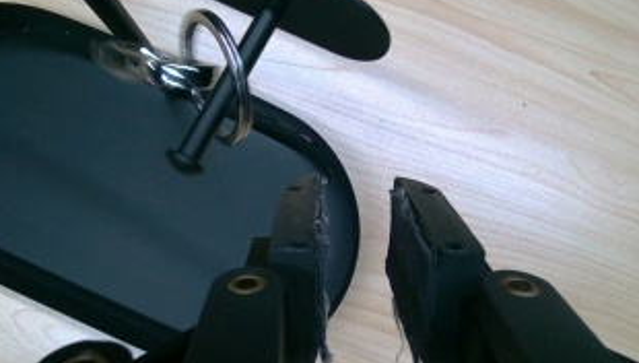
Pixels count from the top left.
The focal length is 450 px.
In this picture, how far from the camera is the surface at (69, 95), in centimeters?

Maybe 29.0cm.

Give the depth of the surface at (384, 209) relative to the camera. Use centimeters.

It's roughly 28.1cm from the lens.

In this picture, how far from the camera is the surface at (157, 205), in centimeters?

About 28.0cm.

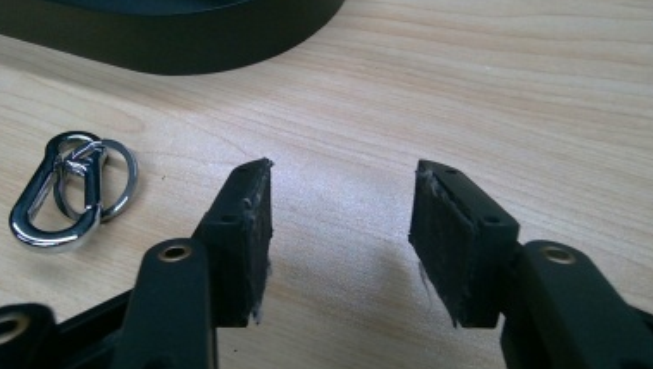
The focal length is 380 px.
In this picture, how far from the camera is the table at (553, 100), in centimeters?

Maybe 15.0cm.

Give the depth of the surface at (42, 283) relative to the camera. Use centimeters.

It's roughly 11.2cm from the lens.

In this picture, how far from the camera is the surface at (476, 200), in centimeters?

About 7.5cm.

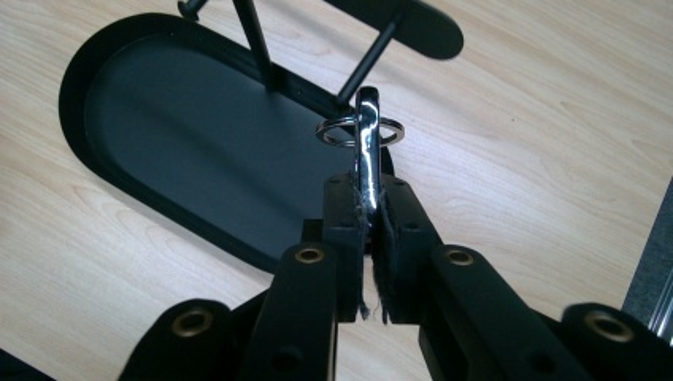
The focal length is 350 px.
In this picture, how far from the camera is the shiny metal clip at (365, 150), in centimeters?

Maybe 8.2cm.

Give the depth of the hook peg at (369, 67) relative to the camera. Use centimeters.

It's roughly 12.3cm from the lens.

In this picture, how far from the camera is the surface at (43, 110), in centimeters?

About 31.2cm.

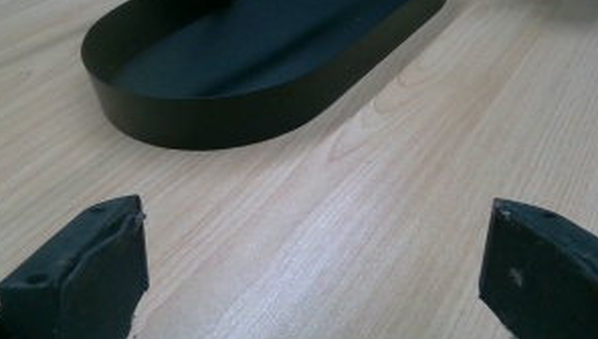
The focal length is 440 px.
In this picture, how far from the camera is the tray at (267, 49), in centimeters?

Maybe 29.6cm.

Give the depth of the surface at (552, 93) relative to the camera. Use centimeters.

It's roughly 24.6cm from the lens.

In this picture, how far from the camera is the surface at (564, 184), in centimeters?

About 19.5cm.

